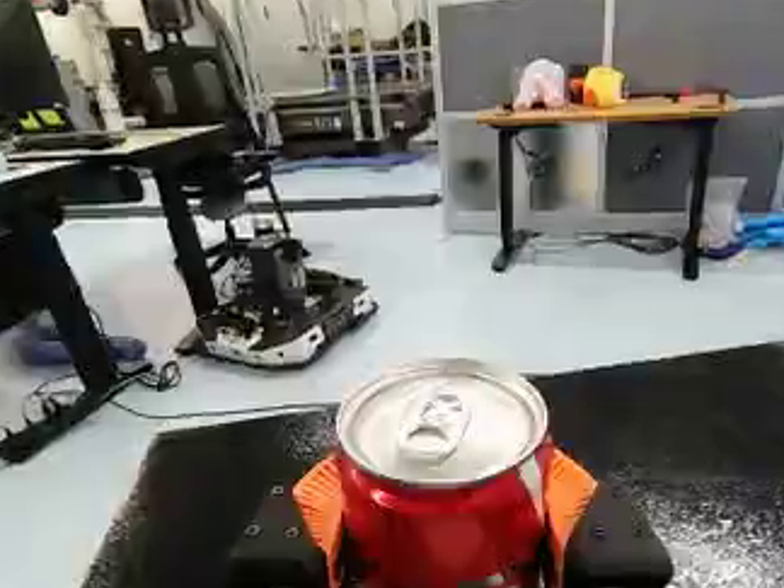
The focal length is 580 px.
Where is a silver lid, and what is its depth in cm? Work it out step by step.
Pixel: (436, 422)
Edge pixels: (337, 424), (545, 424)
Span in the image = 545 - 337 = 208 px
Physical span: about 5.5 cm
Distance from the camera = focal length * physical span / span in the image = 580 * 5.5 / 208 = 15.3 cm
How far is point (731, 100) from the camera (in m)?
2.511
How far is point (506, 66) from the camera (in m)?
2.777
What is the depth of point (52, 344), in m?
2.346
